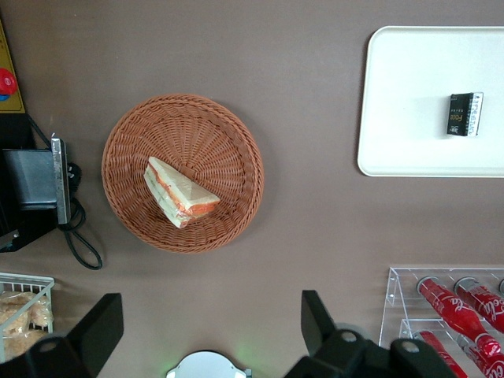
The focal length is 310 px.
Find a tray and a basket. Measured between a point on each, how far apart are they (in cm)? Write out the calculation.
Tray: at (419, 64), depth ≈ 54.4 cm
Basket: at (190, 131), depth ≈ 57.7 cm
Difference in the image plane ≈ 43.3 cm
Depth difference = 57.7 − 54.4 = 3.3 cm
Distance = √(difference in the image plane² + depth difference²) = √(43.3² + 3.3²) = 43.4 cm
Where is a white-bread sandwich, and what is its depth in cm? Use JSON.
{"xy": [184, 201], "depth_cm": 50.1}
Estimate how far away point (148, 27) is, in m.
0.541
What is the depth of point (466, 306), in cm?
56.2
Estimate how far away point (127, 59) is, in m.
0.556
